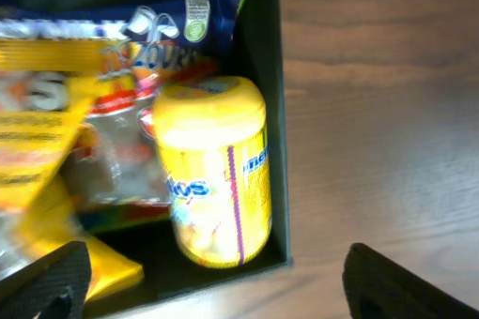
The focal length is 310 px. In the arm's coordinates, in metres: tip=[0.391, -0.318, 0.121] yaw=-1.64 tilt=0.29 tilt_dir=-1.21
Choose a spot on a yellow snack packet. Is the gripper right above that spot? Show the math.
Yellow snack packet: at (4, 93)
Spot straight below the gripper: (183, 189)
Gap right in the image ≈ -0.068 m
Gap up in the image ≈ 0.044 m
Image right, in the arm's axes = (cos(yaw), sin(yaw)) = (cos(-1.64), sin(-1.64)) = (-0.069, -0.998)
Image up, in the arm's axes = (-sin(yaw), cos(yaw)) = (0.998, -0.069)
Move = gap right × image right + gap up × image up = -0.068 × (-0.069, -0.998) + 0.044 × (0.998, -0.069) = (0.049, 0.065) m
Goal = tip + move = (0.391, -0.318) + (0.049, 0.065) = (0.440, -0.253) m
Length of the move = √(0.049² + 0.065²) = 0.081 m
Lined up (within 0.02 m)? 0.081 ≥ 0.02, so no
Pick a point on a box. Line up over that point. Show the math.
Box: at (176, 277)
Spot straight below the gripper: (183, 189)
Gap right in the image ≈ -0.003 m
Gap up in the image ≈ -0.060 m
Image right, in the arm's axes = (cos(yaw), sin(yaw)) = (cos(-1.64), sin(-1.64)) = (-0.069, -0.998)
Image up, in the arm's axes = (-sin(yaw), cos(yaw)) = (0.998, -0.069)
Move = gap right × image right + gap up × image up = -0.003 × (-0.069, -0.998) + (-0.060) × (0.998, -0.069) = (-0.060, 0.007) m
Goal = tip + move = (0.391, -0.318) + (-0.060, 0.007) = (0.331, -0.311) m
Length of the move = √((-0.060)² + 0.007²) = 0.060 m
Lined up before moving (within 0.02 m)? 0.060 ≥ 0.02, so no
